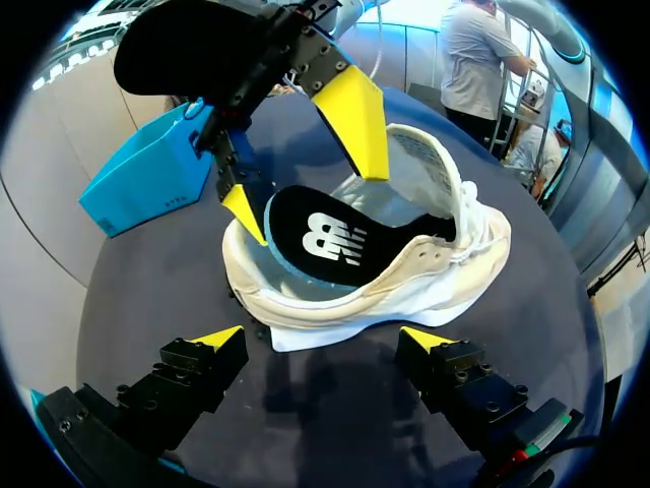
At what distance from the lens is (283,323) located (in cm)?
13.1

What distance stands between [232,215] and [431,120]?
0.556 meters

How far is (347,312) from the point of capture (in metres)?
0.120

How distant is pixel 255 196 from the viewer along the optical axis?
109 mm

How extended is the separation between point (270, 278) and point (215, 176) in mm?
349

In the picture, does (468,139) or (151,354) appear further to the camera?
(468,139)

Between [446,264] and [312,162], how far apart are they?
306 mm

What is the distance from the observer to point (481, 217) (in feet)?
0.477

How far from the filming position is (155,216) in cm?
33.0

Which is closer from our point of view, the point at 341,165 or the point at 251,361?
the point at 251,361

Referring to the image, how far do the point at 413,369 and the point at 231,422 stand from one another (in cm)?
18.1

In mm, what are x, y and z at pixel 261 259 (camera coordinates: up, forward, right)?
(-7, 128, -37)

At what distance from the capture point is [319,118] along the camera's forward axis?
1.622 ft

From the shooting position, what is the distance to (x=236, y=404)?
0.153 meters

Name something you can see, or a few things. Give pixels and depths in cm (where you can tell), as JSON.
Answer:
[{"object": "insole", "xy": [335, 239]}, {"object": "shoe", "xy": [406, 276], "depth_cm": 11.3}]

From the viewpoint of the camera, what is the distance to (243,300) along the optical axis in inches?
4.88

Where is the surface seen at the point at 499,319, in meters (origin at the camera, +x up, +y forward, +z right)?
(-0.078, 0.169, 0.196)

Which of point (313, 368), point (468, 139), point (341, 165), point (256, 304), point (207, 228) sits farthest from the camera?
point (468, 139)
